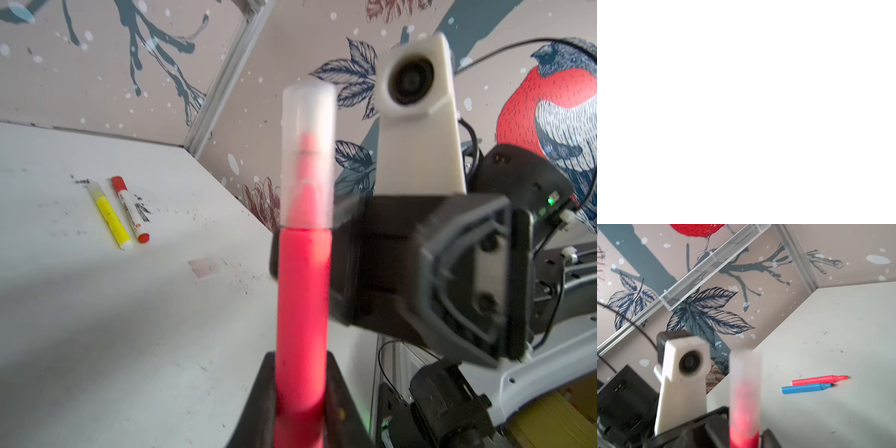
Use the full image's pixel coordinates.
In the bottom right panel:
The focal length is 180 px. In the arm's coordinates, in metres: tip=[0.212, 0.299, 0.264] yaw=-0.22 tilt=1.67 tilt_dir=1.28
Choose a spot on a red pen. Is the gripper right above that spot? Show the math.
Red pen: pixel (818, 380)
Where the gripper would land: (727, 440)
Error right in the picture ~ 0.091 m
Error up in the picture ~ 0.269 m
Picture right, in the arm's axes = (cos(yaw), sin(yaw)) = (cos(-0.22), sin(-0.22)) = (0.976, -0.218)
Picture up, in the arm's axes = (-sin(yaw), cos(yaw)) = (0.218, 0.976)
Move = error right * picture right + error up * picture up = 0.091 * (0.976, -0.218) + 0.269 * (0.218, 0.976) = (0.147, 0.243) m
Goal = tip + move = (0.212, 0.299) + (0.147, 0.243) = (0.359, 0.542) m
Distance to move = sqrt(0.147**2 + 0.243**2) = 0.284 m
Lined up (within 0.02 m)? 0.284 >= 0.02, so no
